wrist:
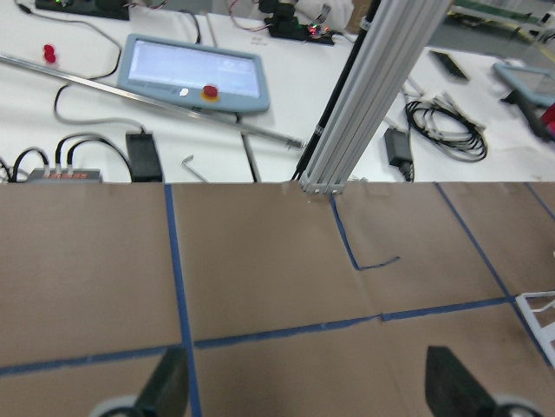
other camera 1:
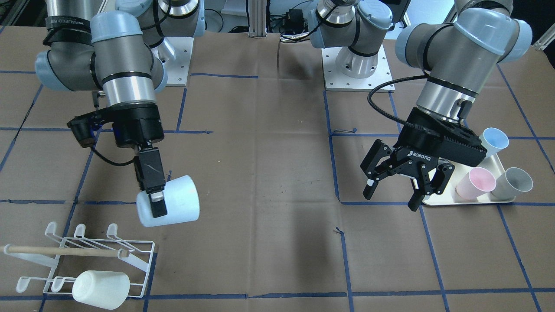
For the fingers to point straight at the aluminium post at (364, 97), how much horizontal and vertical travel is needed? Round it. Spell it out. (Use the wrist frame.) right nine centimetres and up sixteen centimetres
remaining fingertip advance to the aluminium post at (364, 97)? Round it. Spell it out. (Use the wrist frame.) thirty-five centimetres
